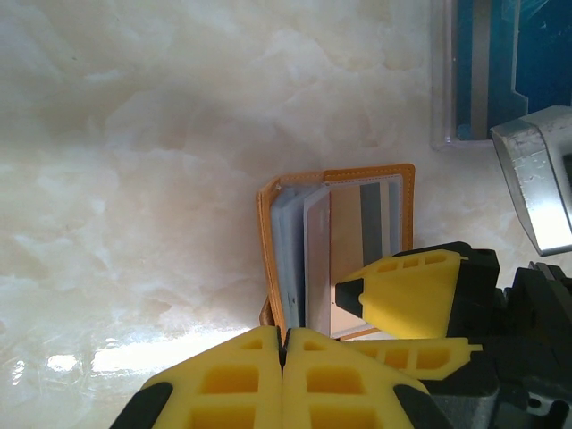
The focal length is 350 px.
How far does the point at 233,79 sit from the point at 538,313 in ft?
0.511

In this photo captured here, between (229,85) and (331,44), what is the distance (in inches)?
2.34

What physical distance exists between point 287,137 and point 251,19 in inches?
2.27

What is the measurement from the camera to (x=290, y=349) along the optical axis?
0.077 meters

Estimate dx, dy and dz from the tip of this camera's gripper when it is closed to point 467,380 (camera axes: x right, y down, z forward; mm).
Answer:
(51, 11, 3)

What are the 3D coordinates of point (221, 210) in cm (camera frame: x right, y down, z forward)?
(-2.9, -0.4, 17.7)

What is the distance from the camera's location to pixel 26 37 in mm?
136

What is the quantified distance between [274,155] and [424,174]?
0.332ft

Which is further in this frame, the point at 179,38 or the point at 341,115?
the point at 341,115

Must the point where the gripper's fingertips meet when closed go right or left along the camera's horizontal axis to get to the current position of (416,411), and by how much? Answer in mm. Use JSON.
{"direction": "right", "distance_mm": 21}

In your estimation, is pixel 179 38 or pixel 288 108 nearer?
pixel 179 38

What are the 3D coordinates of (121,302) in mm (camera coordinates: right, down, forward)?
(-76, 40, 167)

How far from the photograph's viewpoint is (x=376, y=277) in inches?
6.92

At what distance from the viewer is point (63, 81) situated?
14.3 centimetres

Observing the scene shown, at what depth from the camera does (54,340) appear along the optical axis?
159 millimetres

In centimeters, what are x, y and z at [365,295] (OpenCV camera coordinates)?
(4.4, 4.0, 18.0)

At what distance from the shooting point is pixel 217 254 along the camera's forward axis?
180mm

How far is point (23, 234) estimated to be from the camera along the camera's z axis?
0.483ft

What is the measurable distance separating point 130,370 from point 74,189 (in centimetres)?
9.2

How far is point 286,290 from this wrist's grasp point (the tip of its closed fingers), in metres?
0.041

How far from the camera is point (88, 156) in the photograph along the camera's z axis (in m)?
0.151

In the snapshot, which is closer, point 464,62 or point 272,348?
point 272,348

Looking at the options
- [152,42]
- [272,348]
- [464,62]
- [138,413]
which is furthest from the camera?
[464,62]

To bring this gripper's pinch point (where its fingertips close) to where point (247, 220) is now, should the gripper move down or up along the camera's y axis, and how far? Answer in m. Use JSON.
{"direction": "up", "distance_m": 0.033}

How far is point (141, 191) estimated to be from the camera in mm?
161

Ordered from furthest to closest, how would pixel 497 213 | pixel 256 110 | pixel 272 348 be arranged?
pixel 497 213, pixel 256 110, pixel 272 348

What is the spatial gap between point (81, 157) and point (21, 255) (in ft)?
0.159
